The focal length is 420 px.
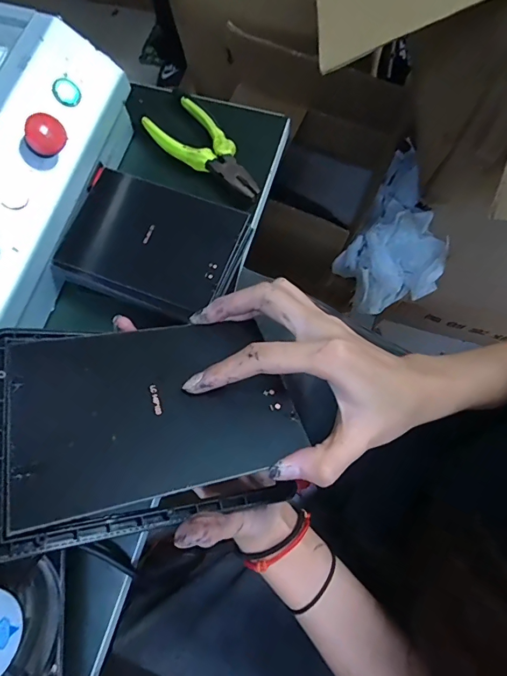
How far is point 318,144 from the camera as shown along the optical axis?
3.048ft

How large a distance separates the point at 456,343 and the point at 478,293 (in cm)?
41.1

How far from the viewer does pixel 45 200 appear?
0.326m

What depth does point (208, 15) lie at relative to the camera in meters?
0.845

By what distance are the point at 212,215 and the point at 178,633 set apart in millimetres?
415

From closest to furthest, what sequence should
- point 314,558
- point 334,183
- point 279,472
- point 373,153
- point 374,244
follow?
point 279,472, point 314,558, point 374,244, point 373,153, point 334,183

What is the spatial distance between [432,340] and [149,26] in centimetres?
146.7

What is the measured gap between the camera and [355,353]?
0.769 ft

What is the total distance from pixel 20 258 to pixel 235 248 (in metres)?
0.170

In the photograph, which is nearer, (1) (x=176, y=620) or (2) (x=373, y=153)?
(1) (x=176, y=620)

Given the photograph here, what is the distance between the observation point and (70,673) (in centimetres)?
30.9

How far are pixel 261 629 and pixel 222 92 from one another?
1.061 m

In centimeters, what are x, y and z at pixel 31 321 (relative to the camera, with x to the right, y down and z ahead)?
(-19.7, -1.5, 37.1)

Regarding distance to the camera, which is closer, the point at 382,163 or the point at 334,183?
the point at 382,163

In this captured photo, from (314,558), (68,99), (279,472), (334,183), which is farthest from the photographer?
(334,183)

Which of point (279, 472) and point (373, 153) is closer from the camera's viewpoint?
point (279, 472)

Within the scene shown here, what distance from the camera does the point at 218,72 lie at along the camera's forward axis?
3.144ft

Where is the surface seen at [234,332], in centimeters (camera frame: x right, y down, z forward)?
(-1.3, -0.3, 27.4)

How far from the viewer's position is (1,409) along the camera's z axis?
20.9 centimetres

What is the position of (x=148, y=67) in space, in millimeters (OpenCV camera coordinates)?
(-378, -973, 1500)

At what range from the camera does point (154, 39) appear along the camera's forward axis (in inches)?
51.68

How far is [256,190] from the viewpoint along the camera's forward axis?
0.402 m

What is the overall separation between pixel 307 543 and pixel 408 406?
13.4 centimetres
